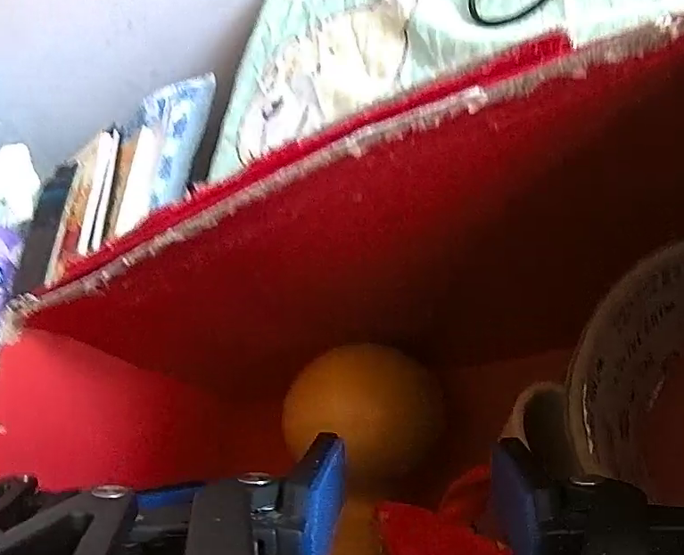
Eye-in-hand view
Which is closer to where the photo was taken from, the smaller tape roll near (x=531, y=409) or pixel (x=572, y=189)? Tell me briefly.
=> That's pixel (x=572, y=189).
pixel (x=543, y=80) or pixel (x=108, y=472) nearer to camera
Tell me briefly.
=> pixel (x=543, y=80)
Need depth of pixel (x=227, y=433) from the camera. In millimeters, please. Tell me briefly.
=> That's 318mm.
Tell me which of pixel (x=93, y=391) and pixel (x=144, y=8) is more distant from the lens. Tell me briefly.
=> Pixel (x=144, y=8), it's more distant.
